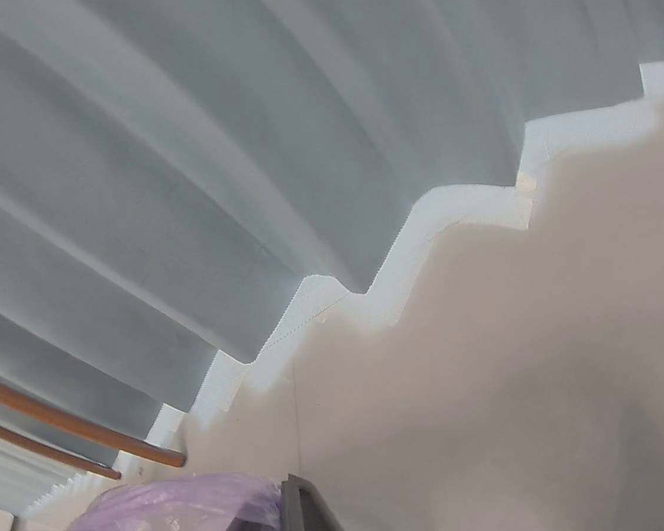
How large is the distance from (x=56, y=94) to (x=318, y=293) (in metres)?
0.427

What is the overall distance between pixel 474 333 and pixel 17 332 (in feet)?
2.276

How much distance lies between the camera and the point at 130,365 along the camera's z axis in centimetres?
39.7

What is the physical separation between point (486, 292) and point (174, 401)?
489mm

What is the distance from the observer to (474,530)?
165 millimetres

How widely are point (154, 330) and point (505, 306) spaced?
1.569ft

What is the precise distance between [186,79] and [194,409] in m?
0.528

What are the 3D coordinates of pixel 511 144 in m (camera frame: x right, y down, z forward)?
(0.200, -0.140, 0.322)

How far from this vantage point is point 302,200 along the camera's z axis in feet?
0.997

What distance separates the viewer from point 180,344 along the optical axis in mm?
459

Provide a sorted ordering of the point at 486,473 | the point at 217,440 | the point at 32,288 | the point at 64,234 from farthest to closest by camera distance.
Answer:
1. the point at 217,440
2. the point at 32,288
3. the point at 64,234
4. the point at 486,473

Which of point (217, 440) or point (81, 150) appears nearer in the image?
point (81, 150)

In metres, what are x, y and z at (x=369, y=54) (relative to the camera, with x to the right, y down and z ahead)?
(0.042, -0.216, 0.295)

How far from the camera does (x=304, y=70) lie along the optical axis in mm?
302

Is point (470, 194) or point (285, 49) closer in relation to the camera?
point (285, 49)

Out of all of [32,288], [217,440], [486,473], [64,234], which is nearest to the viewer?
[486,473]

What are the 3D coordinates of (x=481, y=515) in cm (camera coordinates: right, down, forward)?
(11.9, 17.5, 17.0)

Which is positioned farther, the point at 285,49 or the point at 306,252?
the point at 306,252

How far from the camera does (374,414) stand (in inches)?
11.22

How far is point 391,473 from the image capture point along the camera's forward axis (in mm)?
234

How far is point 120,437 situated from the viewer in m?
0.365

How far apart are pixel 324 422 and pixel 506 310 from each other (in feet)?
0.733

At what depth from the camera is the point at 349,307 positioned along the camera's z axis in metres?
0.402
